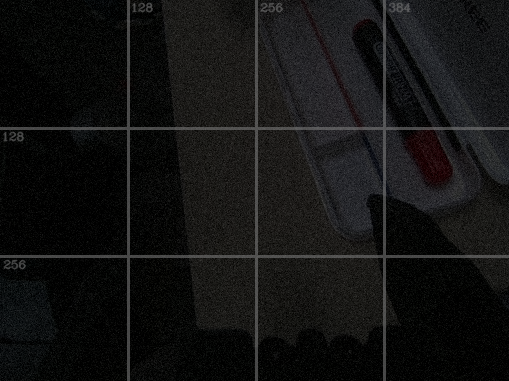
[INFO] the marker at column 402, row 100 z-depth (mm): 206
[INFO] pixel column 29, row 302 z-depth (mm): 1168
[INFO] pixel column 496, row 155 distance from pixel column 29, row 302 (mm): 1431
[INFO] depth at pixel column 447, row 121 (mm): 198
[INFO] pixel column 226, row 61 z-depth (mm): 272
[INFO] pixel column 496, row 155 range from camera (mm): 172
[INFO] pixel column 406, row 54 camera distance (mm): 222
